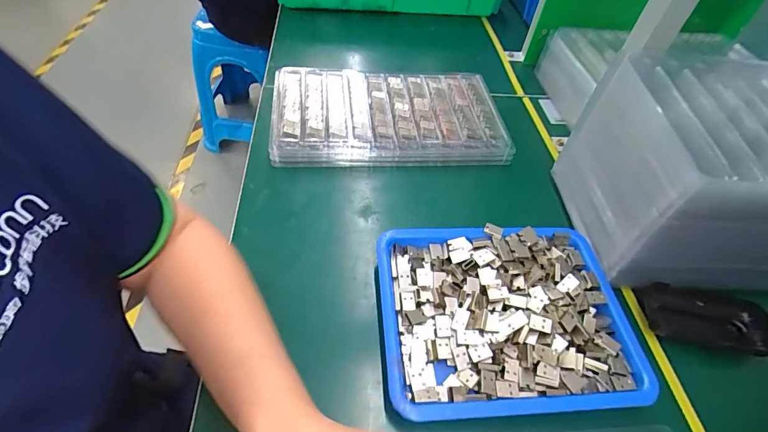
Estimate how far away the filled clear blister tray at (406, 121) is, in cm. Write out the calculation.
Edge pixels: (270, 123), (503, 123)
Real span: about 31.1 cm
Apparent span = 503 - 270 = 233 px
Focal length: about 400 px
Distance from the camera = focal length * real span / apparent span = 400 * 31.1 / 233 = 53.4 cm
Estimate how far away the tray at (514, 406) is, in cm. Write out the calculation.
Edge pixels: (387, 381), (659, 381)
Real span: about 24.2 cm
Apparent span = 659 - 387 = 272 px
Distance from the camera = focal length * real span / apparent span = 400 * 24.2 / 272 = 35.6 cm
